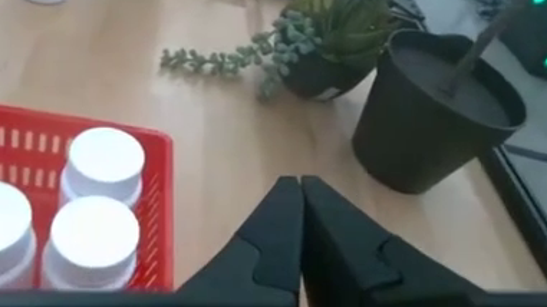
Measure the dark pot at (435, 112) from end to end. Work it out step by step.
True size ~ 13.6 cm
Edges: (353, 149), (485, 63)
Size in pixels = sqrt((485 - 353)**2 + (149 - 63)**2) = 158 px
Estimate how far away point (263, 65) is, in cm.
42.3
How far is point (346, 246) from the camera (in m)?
0.073
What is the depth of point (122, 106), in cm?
35.8
